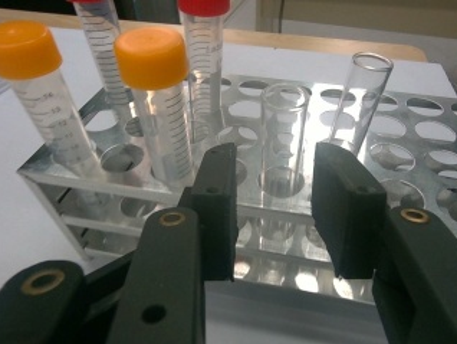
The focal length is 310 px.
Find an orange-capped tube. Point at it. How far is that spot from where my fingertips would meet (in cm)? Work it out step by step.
Where the fingertips would meet: at (277, 190), depth: about 11.2 cm
Orange-capped tube: at (150, 46), depth: about 8.9 cm
Ahead = object depth - fingertip depth = 8.9 - 11.2 = -2.3 cm
Right of the fingertips: about -3.8 cm
Down from the fingertips: about -4.2 cm
Total distance = sqrt(ahead^2 + right^2 + down^2) = sqrt((-2.3)^2 + (-3.8)^2 + (-4.2)^2) = 6.1 cm
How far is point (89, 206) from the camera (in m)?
0.153
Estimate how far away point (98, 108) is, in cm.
16.5
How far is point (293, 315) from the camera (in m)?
0.161
